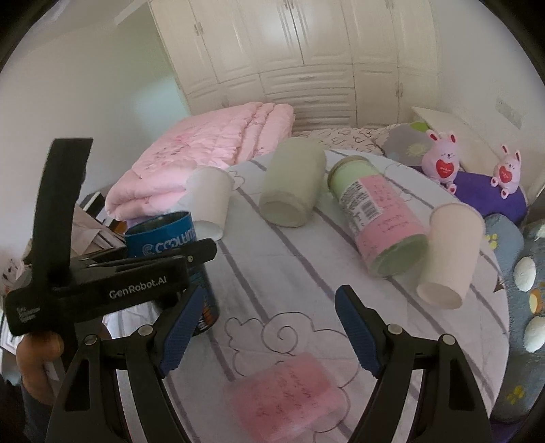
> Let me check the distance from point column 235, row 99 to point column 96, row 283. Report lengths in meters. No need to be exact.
roughly 2.05 m
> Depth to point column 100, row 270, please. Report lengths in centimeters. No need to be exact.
roughly 9 cm
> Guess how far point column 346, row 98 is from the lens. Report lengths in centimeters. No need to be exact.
roughly 144 cm
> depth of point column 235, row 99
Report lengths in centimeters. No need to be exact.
roughly 166 cm
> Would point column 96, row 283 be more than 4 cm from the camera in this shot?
yes
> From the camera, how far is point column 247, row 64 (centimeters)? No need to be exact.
roughly 137 cm
